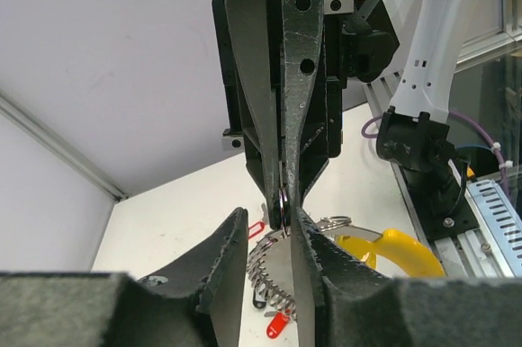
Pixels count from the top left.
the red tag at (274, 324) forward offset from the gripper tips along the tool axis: 8 cm
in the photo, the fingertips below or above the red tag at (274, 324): above
